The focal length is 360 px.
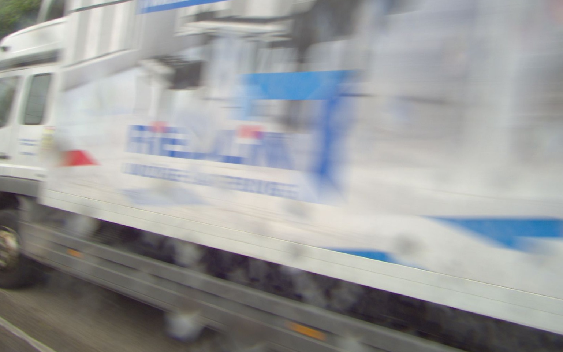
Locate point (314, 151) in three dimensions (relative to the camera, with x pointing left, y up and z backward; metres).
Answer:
(-0.20, 0.14, -2.24)

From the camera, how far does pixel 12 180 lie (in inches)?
148

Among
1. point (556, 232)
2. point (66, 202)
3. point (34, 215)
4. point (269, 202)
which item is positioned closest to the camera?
point (556, 232)

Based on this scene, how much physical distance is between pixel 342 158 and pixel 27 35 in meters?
4.21

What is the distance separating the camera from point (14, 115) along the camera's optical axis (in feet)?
12.9

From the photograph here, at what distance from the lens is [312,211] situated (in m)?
2.20

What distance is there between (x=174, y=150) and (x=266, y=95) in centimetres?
82

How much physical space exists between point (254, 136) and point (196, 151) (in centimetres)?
48

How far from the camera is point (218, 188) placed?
2462 millimetres

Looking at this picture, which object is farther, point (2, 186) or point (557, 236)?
point (2, 186)

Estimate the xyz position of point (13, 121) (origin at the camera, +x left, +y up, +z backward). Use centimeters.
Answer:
(305, 60, -392)

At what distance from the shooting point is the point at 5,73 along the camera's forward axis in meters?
4.19

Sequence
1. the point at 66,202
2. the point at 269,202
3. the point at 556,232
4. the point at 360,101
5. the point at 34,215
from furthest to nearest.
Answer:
the point at 34,215 > the point at 66,202 > the point at 269,202 > the point at 360,101 > the point at 556,232

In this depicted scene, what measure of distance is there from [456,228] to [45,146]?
12.4 feet

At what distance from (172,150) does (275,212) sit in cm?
96

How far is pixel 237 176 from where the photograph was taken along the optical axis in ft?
7.99

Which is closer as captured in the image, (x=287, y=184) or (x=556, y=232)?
(x=556, y=232)

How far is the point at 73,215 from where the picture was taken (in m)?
3.27

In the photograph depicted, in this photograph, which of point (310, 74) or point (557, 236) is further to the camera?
point (310, 74)

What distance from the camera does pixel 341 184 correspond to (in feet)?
7.04

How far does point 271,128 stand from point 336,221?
2.34 feet

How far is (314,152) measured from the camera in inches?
88.0

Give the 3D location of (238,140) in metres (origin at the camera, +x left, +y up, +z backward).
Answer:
(0.30, 0.23, -2.45)
